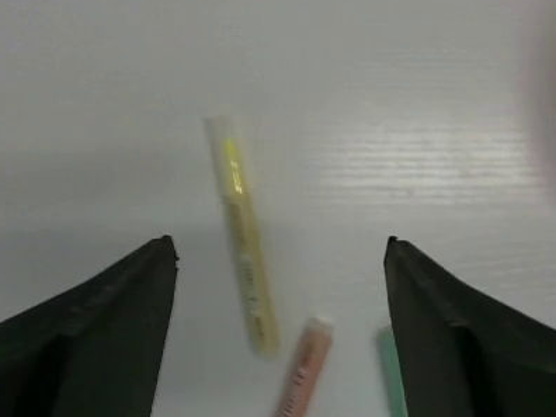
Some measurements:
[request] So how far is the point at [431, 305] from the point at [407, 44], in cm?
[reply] 19 centimetres
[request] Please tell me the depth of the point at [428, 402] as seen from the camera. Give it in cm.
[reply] 12 centimetres
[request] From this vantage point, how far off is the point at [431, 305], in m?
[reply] 0.11 metres
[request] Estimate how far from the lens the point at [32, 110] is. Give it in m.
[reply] 0.26 metres
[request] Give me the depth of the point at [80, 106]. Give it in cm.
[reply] 26 centimetres
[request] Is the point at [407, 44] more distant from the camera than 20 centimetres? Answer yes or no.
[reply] yes
